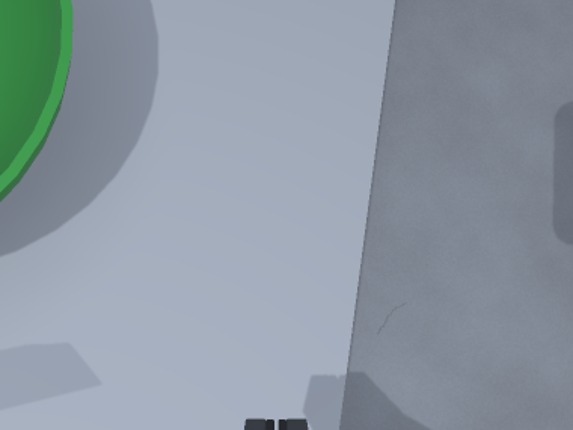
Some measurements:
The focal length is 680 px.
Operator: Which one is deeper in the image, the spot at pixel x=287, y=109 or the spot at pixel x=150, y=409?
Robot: spot at pixel x=287, y=109
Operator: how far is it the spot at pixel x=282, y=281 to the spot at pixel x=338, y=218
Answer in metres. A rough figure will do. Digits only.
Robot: 0.03
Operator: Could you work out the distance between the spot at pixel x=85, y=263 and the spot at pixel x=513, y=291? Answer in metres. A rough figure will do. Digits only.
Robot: 0.14
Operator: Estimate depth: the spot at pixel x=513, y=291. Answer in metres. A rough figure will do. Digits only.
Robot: 0.23
